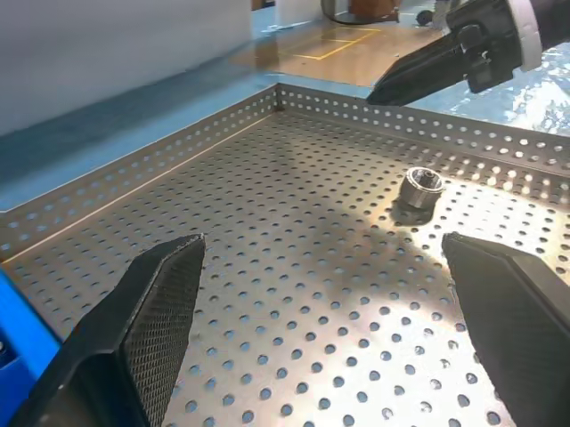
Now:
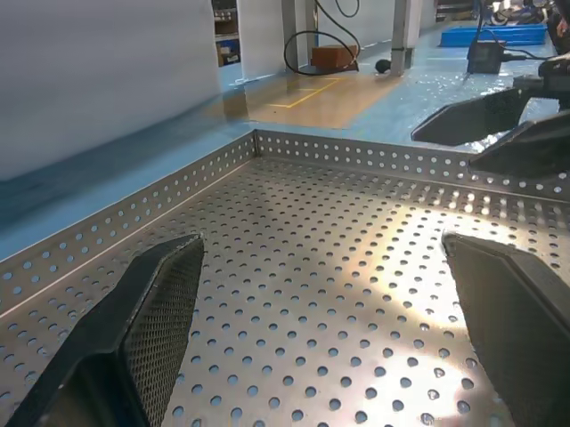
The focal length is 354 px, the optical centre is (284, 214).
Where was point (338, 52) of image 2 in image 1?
[379, 0]
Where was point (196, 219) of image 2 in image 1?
[214, 168]
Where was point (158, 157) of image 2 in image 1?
[185, 105]
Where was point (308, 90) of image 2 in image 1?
[342, 41]
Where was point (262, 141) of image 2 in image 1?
[284, 96]
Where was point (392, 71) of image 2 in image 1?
[434, 24]
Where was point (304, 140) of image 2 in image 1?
[324, 97]
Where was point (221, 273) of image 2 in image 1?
[230, 219]
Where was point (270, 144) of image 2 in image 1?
[292, 99]
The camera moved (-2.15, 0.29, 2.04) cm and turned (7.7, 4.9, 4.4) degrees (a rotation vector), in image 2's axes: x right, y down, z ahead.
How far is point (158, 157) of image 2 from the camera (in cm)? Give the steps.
Match in image 1: (185, 105)
Lens distortion: small
With the camera's turn undone = (185, 105) rotated by (-7.7, -4.9, -4.4) degrees = (149, 162)
Parallax in x = 149 - 158 = -9 px, too small to triangulate
Depth ≈ 51.4 cm
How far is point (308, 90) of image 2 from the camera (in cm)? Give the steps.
Match in image 1: (342, 41)
Lens distortion: small
With the camera's turn undone = (342, 41) rotated by (-7.7, -4.9, -4.4) degrees = (298, 95)
Parallax in x = 298 - 308 = -10 px
Pixels from centre = 298 - 284 = 14 px
Depth = (focal length * move right - pixels from centre * move ahead) / parallax = (354 * (-2.15) - 14 * 2.04) / (-10) = (-761.1 - 28.56) / (-10) = -789.66 / (-10) = 79.0 cm
